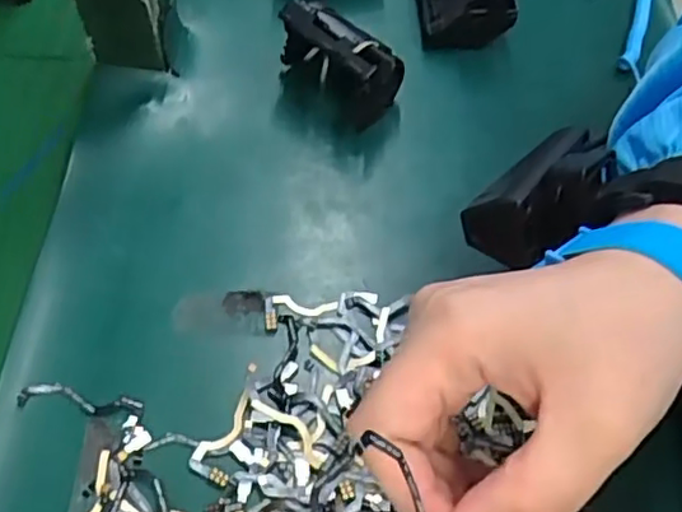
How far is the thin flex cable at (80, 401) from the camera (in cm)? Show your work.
Opposite edges: (19, 393), (143, 409)
Actual size ~ 5.4 cm
Size in pixels = sqrt((143 - 19)**2 + (409 - 393)**2) = 125 px
Focal length ~ 710 px
Distance = focal length * actual size / size in pixels = 710 * 5.4 / 125 = 30.7 cm
